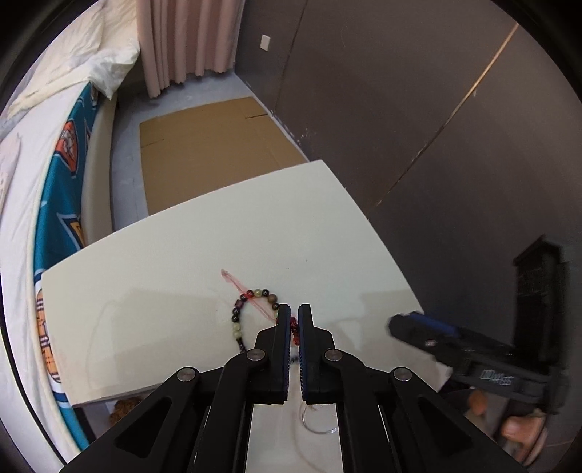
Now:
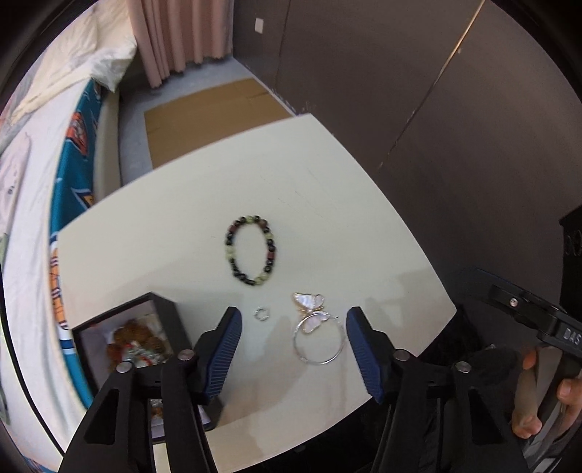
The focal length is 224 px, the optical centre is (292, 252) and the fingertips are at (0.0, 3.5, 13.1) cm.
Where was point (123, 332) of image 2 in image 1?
[124, 401]
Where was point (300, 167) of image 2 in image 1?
[309, 228]
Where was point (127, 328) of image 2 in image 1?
[128, 399]
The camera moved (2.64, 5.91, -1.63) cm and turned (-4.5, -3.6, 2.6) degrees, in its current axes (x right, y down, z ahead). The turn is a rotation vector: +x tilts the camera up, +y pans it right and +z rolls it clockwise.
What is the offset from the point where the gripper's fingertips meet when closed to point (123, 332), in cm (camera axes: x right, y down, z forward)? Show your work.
In image 1: (124, 401)
Lens distortion: too large to triangulate
Depth by eye ~ 15.9 cm
Right of the camera ~ -16.2 cm
Down from the camera ~ 7.6 cm
Offset = (right, down, depth) - fingertips = (-16.2, 7.6, 15.9) - (0.0, 3.5, 13.1) = (-16.2, 4.1, 2.8) cm
Between the fingers? no
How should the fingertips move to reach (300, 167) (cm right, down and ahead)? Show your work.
In image 1: (309, 228)
Lens distortion: too large to triangulate
Depth by eye ~ 27.1 cm
Right of the camera ~ 0.9 cm
Down from the camera ~ -10.9 cm
Offset = (right, down, depth) - fingertips = (0.9, -10.9, 27.1) - (0.0, 3.5, 13.1) = (0.9, -14.4, 14.0) cm
Between the fingers? no
